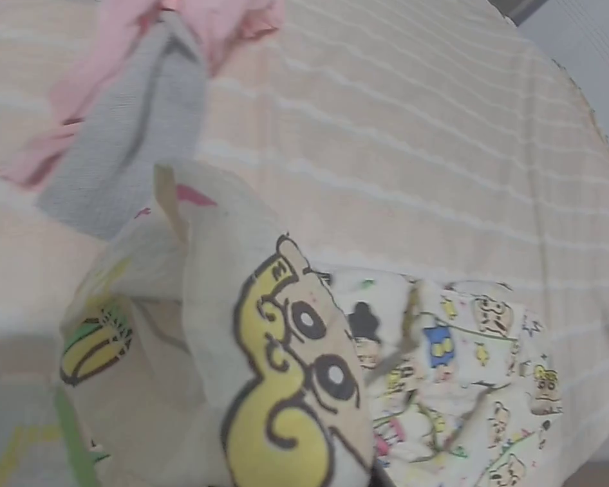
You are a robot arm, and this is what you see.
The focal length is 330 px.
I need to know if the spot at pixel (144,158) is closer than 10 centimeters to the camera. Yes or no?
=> No
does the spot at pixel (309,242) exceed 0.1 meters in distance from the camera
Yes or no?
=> Yes
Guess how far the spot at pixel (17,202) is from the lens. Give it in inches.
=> 6.9 inches
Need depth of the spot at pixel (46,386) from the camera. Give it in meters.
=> 0.152 meters
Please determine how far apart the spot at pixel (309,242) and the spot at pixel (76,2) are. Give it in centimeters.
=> 33.6 centimeters
